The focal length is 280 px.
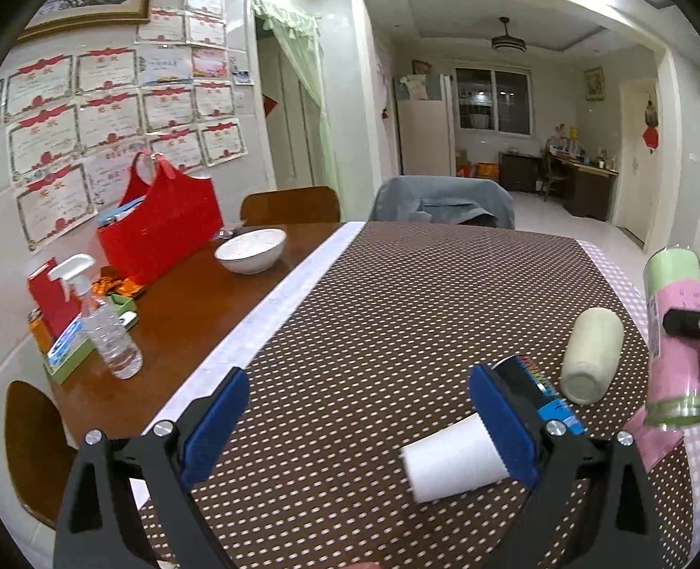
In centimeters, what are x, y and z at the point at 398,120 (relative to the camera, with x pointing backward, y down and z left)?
(-323.7, -216.5, -62.8)

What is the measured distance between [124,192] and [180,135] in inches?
13.49

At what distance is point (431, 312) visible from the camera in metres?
0.415

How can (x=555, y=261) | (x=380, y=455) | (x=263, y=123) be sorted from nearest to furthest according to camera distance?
(x=380, y=455)
(x=555, y=261)
(x=263, y=123)

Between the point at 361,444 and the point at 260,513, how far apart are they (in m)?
0.123

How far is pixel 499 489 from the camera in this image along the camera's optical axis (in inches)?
6.92

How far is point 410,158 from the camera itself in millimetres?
3482

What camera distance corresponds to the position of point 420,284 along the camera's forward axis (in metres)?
0.487

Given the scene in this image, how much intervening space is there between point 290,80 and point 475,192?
1.916 meters

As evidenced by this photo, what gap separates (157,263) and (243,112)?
3.153 feet

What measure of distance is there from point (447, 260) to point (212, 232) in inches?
29.69

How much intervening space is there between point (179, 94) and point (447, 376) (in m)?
1.284

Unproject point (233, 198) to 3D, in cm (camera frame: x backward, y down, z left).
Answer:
(-123.9, -41.4, 56.4)

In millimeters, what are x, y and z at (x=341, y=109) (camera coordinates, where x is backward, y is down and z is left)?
(-2012, -1444, 79)

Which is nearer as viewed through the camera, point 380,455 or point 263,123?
point 380,455

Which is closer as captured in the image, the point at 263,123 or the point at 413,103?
the point at 263,123

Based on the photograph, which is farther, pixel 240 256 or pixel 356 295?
pixel 240 256

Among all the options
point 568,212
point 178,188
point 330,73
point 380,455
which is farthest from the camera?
point 568,212

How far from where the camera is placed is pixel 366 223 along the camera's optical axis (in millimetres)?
797

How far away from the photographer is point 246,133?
4.059ft

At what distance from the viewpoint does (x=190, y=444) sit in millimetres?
64

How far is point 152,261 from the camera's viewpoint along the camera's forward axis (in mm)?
661

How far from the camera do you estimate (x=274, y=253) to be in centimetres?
59.7
